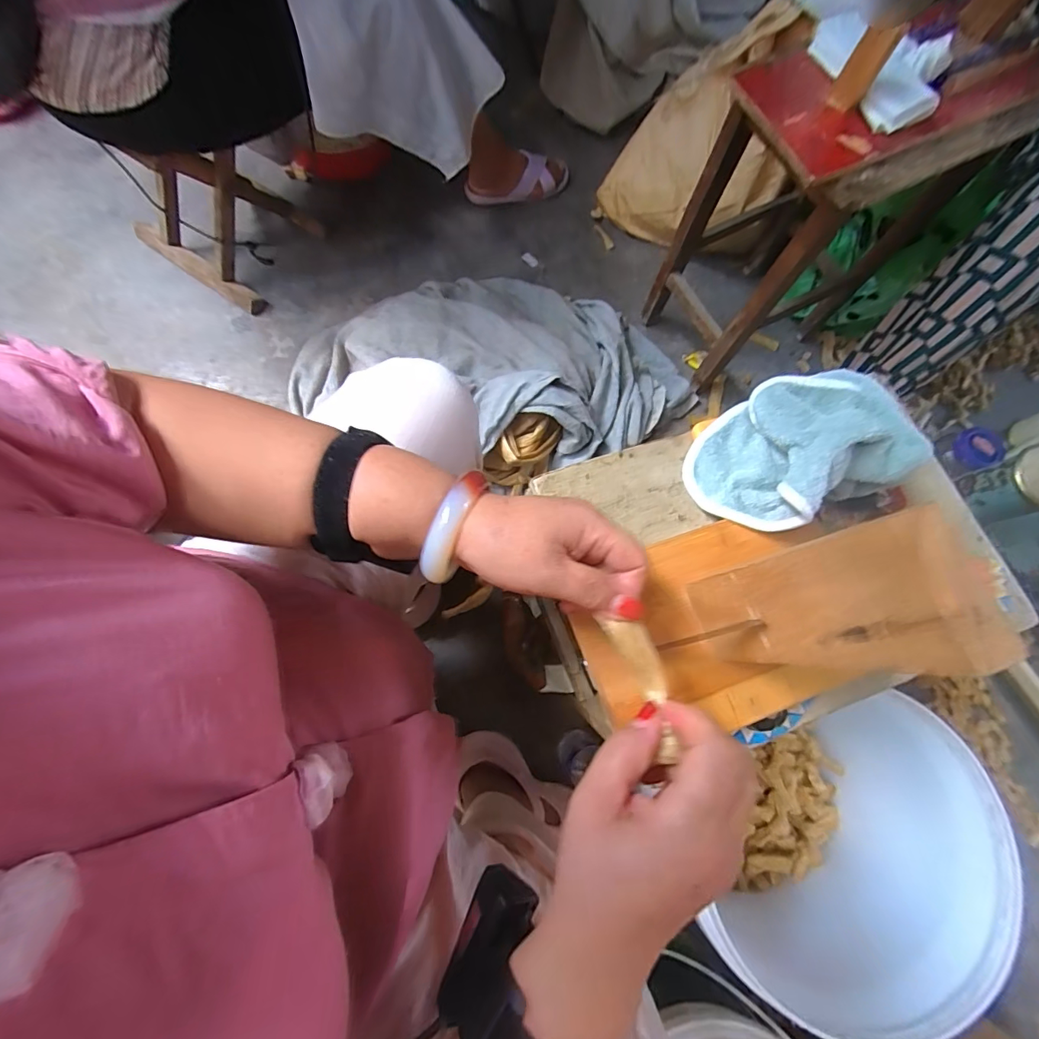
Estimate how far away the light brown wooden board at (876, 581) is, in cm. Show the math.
Edge pixels: (727, 657), (991, 570)
Actual size ≈ 14.5 cm
Apparent size = √((991 − 727)² + (657 − 570)²) = 278 px
Focal length ≈ 470 px
Distance = focal length × actual size ÷ apparent size = 470 × 14.5 ÷ 278 = 24.5 cm
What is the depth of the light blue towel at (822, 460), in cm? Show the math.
Edge pixels: (688, 493), (900, 402)
Actual size ≈ 17.7 cm
Apparent size = √((900 − 688)² + (493 − 402)²) = 231 px
Distance = focal length × actual size ÷ apparent size = 470 × 17.7 ÷ 231 = 36.0 cm
